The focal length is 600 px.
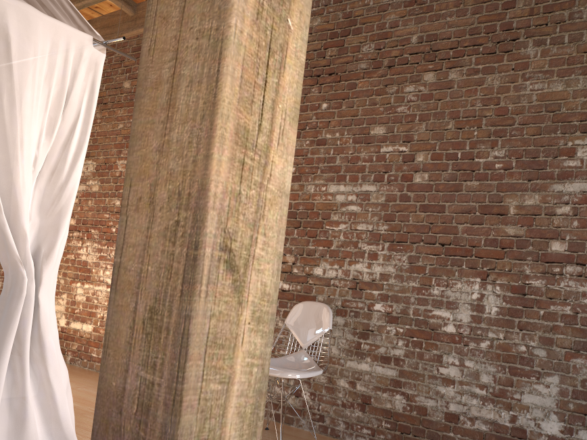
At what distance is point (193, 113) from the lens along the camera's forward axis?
132cm

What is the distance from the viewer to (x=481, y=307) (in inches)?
138

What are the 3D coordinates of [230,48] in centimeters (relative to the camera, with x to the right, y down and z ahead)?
(-14, -36, 130)

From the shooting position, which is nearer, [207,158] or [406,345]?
[207,158]

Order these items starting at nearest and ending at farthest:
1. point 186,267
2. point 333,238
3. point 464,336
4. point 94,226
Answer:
point 186,267
point 464,336
point 333,238
point 94,226

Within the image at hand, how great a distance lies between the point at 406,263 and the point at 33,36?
244cm

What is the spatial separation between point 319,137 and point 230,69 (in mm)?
3101

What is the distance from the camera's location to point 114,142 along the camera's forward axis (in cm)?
575

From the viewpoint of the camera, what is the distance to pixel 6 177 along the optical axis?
105 inches

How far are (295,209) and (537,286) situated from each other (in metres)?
1.79

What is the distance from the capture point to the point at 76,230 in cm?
589

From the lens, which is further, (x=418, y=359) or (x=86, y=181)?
(x=86, y=181)

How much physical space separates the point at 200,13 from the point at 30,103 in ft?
5.52

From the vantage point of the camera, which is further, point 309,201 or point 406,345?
point 309,201

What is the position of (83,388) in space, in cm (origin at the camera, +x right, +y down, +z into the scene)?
(-164, 133, 464)

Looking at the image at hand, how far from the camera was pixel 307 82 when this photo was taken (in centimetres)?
451

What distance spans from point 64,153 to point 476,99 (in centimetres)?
241

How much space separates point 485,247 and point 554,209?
0.44 m

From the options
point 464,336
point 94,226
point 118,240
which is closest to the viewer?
point 118,240

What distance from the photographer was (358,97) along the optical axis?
423 cm

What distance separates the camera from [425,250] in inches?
148

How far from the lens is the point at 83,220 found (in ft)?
19.2

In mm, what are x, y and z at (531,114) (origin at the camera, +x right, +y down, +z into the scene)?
(1391, -617, 3515)
